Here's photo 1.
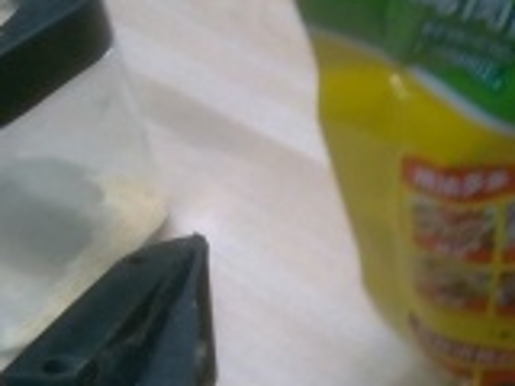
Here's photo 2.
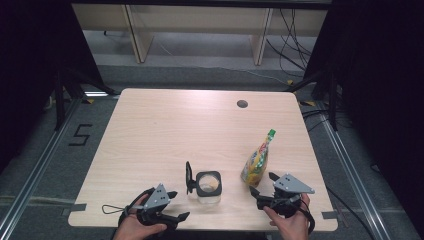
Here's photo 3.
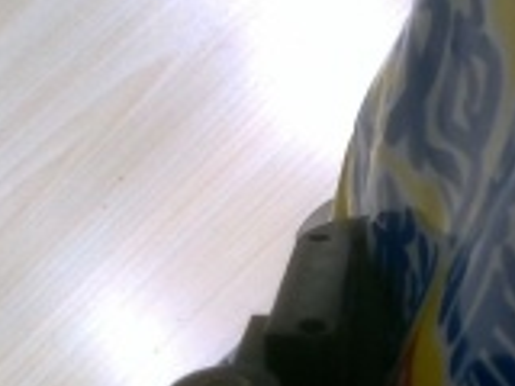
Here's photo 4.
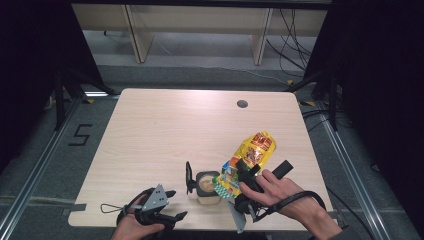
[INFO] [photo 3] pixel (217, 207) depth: 34 centimeters.
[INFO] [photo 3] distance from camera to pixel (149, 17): 25 centimeters.
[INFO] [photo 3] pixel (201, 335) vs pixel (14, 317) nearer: Pixel (14, 317).
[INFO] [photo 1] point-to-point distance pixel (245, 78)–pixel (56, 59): 12 centimeters.
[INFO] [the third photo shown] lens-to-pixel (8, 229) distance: 28 centimeters.
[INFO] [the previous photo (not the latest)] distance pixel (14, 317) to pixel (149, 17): 15 centimeters.
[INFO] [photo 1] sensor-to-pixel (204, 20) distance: 32 centimeters.
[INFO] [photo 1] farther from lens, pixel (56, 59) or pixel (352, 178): Pixel (56, 59).
